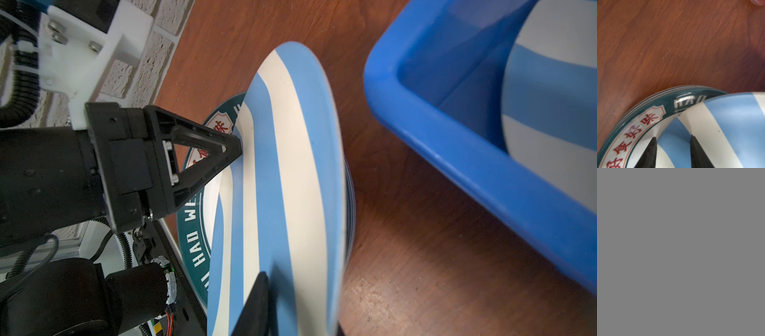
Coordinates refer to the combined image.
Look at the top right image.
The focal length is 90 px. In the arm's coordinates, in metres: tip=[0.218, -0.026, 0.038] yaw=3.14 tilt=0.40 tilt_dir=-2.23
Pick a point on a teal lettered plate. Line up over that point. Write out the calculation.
Teal lettered plate: at (635, 121)
Spot straight below the gripper: (667, 125)
Offset right in the image ≈ -0.033 m
Offset up in the image ≈ 0.027 m
Image right, in the arm's axes = (cos(yaw), sin(yaw)) = (cos(3.14), sin(3.14)) = (-1.000, 0.002)
Image up, in the arm's axes = (-sin(yaw), cos(yaw)) = (-0.002, -1.000)
Move = offset right × image right + offset up × image up = -0.033 × (-1.000, 0.002) + 0.027 × (-0.002, -1.000) = (0.033, -0.027) m
New position = tip + move = (0.218, -0.026) + (0.033, -0.027) = (0.251, -0.053) m
Length of the move = √(0.033² + (-0.027)²) = 0.043 m
Lined up before the move (within 0.02 m)? 0.043 ≥ 0.02, so no
